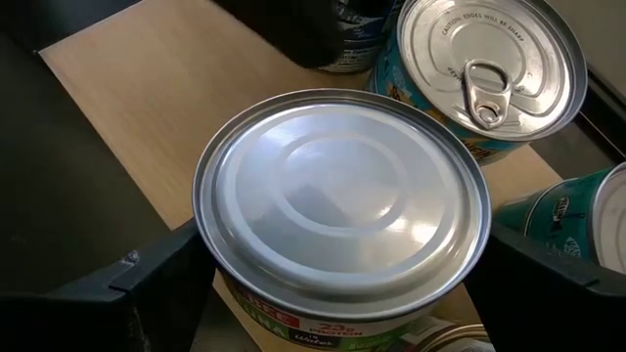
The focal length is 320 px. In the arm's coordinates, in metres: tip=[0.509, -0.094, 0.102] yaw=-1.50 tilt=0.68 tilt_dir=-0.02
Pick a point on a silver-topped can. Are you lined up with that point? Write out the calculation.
Silver-topped can: at (342, 209)
Spot straight below the gripper: (342, 230)
Offset right in the picture ≈ -0.004 m
Offset up in the picture ≈ 0.001 m
Picture right, in the arm's axes = (cos(yaw), sin(yaw)) = (cos(-1.50), sin(-1.50)) = (0.071, -0.997)
Picture up, in the arm's axes = (-sin(yaw), cos(yaw)) = (0.997, 0.071)
Move = offset right × picture right + offset up × picture up = -0.004 × (0.071, -0.997) + 0.001 × (0.997, 0.071) = (0.001, 0.004) m
Target = tip + move = (0.509, -0.094) + (0.001, 0.004) = (0.510, -0.090) m
Length of the move = √(0.001² + 0.004²) = 0.004 m
Lined up (within 0.02 m)? 0.004 < 0.02, so yes
